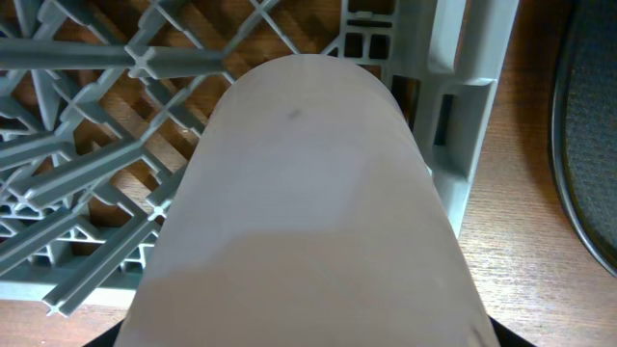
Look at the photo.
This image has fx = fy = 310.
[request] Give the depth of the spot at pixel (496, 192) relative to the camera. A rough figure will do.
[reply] 213 mm
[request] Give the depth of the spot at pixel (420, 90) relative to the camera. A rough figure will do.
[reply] 131 mm
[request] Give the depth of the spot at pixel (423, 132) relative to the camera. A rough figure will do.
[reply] 125 mm
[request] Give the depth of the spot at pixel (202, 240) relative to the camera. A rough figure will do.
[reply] 64 mm
